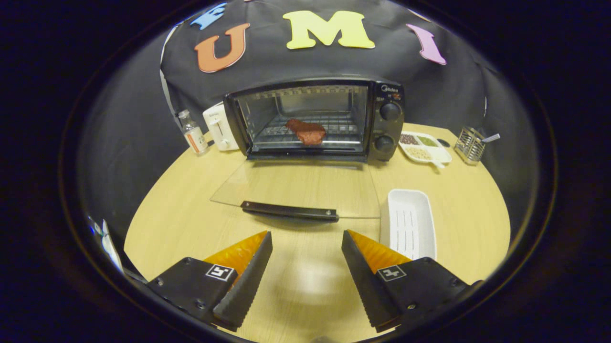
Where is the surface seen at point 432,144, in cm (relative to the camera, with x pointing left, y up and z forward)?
(-38.0, 10.6, 35.2)

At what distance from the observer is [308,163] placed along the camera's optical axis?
35.6cm

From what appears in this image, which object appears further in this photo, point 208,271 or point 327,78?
point 327,78

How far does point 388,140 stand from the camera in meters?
0.259

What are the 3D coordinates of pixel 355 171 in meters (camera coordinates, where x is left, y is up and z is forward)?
(-0.096, 0.005, 0.317)

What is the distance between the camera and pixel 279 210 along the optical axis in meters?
0.199

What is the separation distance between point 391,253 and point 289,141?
0.331 meters

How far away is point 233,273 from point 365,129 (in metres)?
0.304

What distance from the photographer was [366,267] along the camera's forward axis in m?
0.077

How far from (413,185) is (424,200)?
93 millimetres

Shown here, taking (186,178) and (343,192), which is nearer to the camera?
(343,192)

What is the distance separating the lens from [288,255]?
18.6cm

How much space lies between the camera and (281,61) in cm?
45.3

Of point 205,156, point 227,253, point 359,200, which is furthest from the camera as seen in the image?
point 205,156

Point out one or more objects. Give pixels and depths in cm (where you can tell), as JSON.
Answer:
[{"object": "toaster oven", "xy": [381, 102], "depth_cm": 21.2}, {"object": "desk", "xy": [191, 200], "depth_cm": 29.0}, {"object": "clear glass door", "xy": [305, 187]}]

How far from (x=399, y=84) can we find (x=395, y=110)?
5.8cm

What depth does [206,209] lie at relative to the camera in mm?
266

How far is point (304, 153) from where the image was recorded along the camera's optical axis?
0.334m
